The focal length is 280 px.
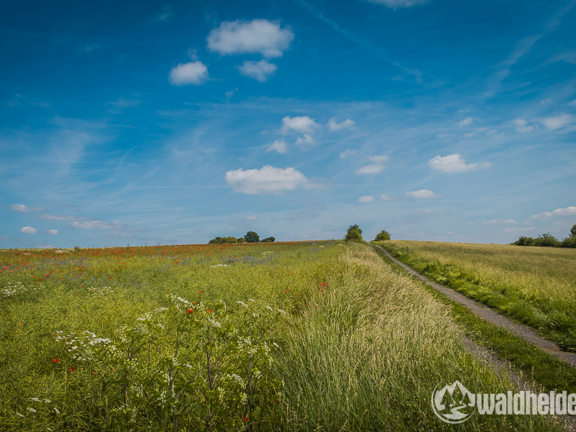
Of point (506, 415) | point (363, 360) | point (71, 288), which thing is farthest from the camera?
point (71, 288)

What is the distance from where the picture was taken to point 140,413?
9.03 ft

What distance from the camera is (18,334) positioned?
4707 mm

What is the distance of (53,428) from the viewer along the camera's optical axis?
2.93 m

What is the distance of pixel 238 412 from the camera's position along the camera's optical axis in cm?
316

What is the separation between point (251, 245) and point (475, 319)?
3224cm

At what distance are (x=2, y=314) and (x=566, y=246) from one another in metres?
79.2

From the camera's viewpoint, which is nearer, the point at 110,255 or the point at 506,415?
the point at 506,415

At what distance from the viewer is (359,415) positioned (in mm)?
3199

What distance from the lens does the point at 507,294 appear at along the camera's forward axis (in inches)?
465

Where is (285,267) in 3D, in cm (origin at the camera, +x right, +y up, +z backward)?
(-12, -239, -1279)

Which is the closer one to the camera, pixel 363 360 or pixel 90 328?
pixel 363 360

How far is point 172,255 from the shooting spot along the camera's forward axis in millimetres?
22727

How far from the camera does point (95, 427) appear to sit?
119 inches

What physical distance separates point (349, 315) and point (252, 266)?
744cm

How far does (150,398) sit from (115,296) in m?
5.39

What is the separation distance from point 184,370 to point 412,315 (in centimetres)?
440

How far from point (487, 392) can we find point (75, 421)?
478cm

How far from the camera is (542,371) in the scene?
6070 millimetres

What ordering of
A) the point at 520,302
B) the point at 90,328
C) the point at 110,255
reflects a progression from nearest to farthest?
1. the point at 90,328
2. the point at 520,302
3. the point at 110,255

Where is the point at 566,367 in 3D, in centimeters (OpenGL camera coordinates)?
(622, -339, -629)

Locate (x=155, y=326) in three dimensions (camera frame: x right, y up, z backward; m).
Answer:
(-1.31, -1.10, -2.75)

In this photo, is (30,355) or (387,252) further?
(387,252)
